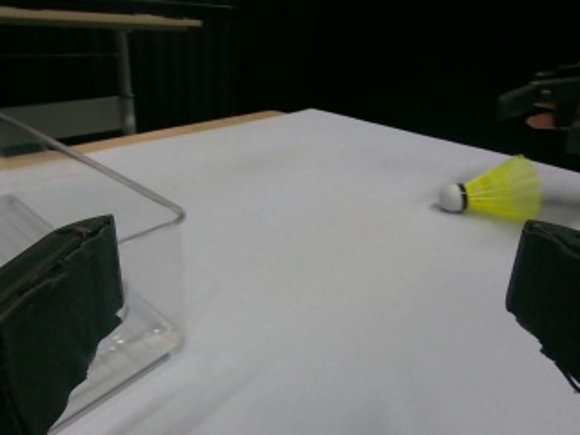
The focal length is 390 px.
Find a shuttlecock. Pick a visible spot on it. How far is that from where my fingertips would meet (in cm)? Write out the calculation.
Where the fingertips would meet: pixel (310, 243), depth ≈ 11.4 cm
Shuttlecock: pixel (495, 191), depth ≈ 37.4 cm
Forward = object depth − fingertip depth = 37.4 − 11.4 = 26.0 cm
Right of the fingertips ≈ 19.9 cm
Down from the fingertips ≈ -3.3 cm
Straight-line distance = √(forward² + right² + down²) = √(26.0² + 19.9² + (-3.3)²) = 32.9 cm
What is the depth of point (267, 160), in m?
0.477
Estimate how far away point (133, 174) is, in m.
0.407
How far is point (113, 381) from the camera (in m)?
0.183
